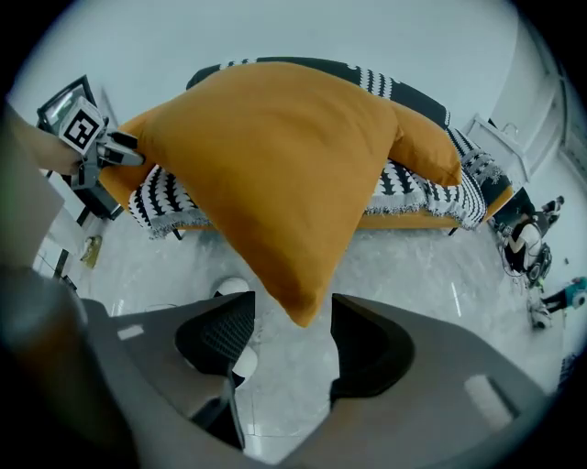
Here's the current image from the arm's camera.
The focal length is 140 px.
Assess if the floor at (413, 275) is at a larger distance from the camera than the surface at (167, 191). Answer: Yes.
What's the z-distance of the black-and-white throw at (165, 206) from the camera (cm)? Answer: Approx. 27.2 centimetres.
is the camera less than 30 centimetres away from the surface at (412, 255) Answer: No.
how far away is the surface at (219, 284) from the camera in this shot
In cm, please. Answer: Approx. 47.4 centimetres.
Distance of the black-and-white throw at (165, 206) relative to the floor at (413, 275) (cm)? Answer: Approx. 98.0 centimetres.
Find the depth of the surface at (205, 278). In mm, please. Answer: Approx. 485 millimetres.
